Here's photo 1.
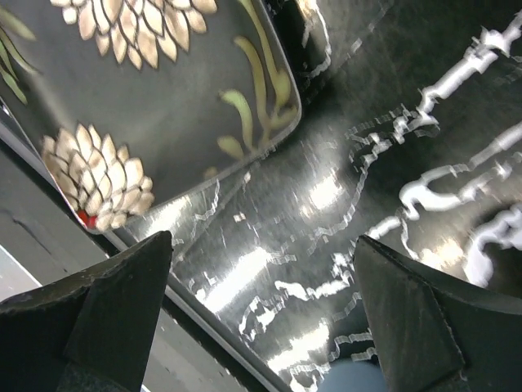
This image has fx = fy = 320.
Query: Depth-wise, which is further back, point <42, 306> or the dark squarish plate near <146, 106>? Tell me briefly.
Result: The more distant is the dark squarish plate near <146, 106>.
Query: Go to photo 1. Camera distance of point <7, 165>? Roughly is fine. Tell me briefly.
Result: About 296 mm from the camera.
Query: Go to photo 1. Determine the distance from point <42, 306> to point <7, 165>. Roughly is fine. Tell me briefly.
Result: Close to 300 mm.
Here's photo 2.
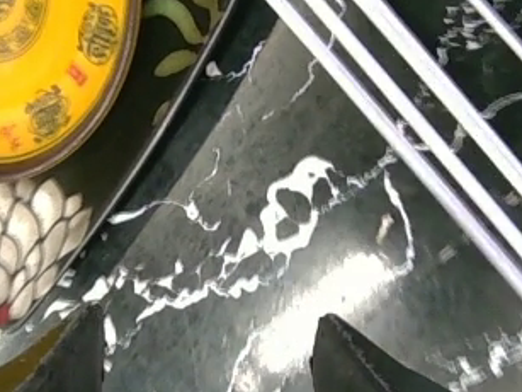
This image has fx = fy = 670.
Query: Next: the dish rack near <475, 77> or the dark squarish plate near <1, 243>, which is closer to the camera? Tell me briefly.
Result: Going with the dish rack.
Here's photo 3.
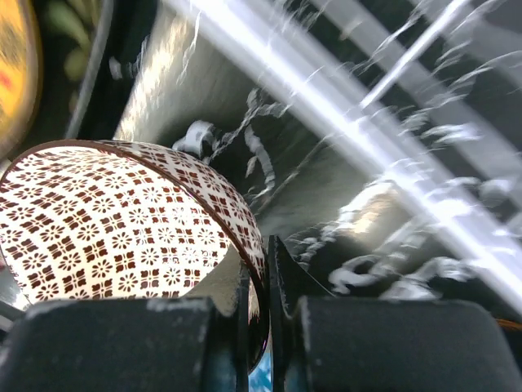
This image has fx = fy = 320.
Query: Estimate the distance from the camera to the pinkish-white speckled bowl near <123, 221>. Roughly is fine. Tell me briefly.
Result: 158 mm or so.
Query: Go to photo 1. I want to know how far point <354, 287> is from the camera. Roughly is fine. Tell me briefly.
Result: 196 mm from the camera.
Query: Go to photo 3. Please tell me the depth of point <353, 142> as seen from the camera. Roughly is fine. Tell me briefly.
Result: 178 mm, roughly.
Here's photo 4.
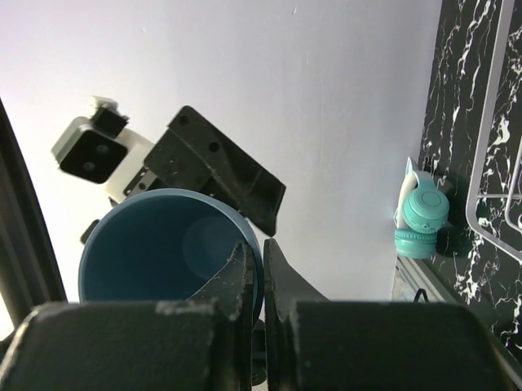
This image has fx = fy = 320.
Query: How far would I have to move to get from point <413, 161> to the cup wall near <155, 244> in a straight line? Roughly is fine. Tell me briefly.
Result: ~663 mm
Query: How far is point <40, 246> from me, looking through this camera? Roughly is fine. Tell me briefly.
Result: That's 827 mm.
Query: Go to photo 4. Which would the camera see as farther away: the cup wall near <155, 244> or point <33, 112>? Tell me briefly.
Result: Point <33, 112> is further.
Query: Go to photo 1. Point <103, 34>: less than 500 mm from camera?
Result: yes
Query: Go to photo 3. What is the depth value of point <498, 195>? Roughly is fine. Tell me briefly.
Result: About 185 mm from the camera.
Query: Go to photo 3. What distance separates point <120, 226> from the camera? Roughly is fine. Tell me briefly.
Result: Approximately 159 mm.
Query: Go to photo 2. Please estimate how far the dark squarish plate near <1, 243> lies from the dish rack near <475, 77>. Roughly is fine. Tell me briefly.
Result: 203 mm
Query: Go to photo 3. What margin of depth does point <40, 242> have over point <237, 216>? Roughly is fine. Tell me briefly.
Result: 28 mm farther.
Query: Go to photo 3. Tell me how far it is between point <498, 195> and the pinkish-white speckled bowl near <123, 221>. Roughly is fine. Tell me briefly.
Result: Estimated: 209 mm.
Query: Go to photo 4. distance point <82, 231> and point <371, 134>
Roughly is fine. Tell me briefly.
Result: 756 mm or so.
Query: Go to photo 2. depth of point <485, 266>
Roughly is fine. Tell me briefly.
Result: 251 mm, roughly.
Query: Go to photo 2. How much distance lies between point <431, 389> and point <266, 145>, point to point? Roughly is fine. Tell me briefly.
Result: Roughly 176 mm.
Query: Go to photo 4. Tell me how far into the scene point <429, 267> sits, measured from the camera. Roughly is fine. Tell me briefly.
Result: 674 mm from the camera.
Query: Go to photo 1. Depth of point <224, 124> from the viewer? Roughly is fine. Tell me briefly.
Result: 181 mm.
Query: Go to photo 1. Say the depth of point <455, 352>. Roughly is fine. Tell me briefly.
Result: Point <455, 352> sits about 69 mm away.
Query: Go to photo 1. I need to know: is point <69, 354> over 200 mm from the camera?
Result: no
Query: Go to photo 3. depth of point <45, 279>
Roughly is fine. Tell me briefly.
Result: Close to 142 mm.
